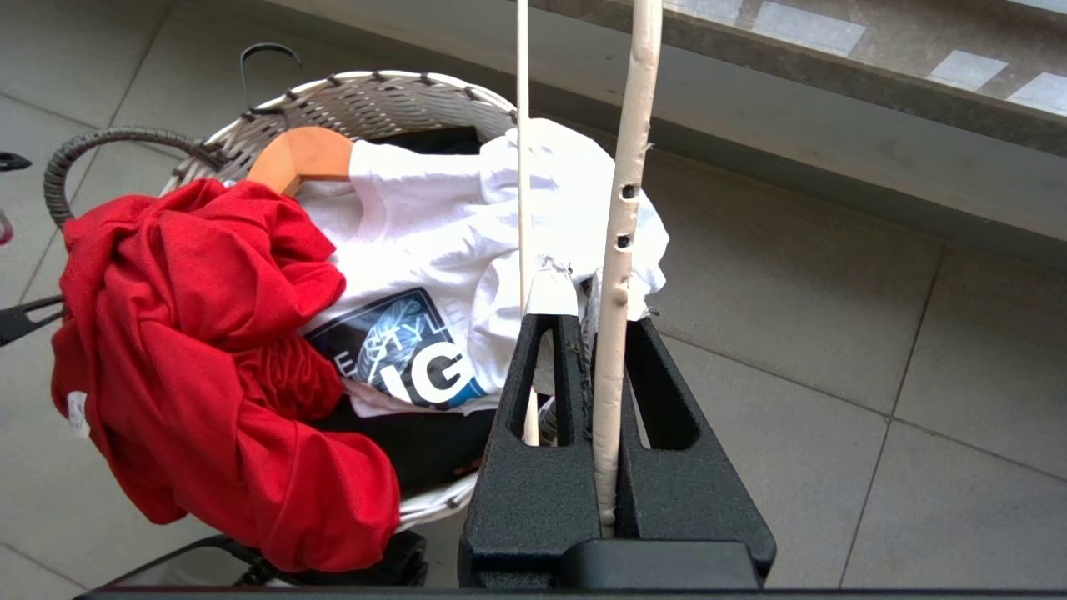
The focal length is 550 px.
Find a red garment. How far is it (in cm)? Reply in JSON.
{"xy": [197, 276], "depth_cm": 33.4}
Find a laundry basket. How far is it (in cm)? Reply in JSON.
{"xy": [372, 105], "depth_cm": 44.4}
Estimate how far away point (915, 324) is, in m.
0.66
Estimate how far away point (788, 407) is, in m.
0.66
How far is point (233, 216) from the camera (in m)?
0.36
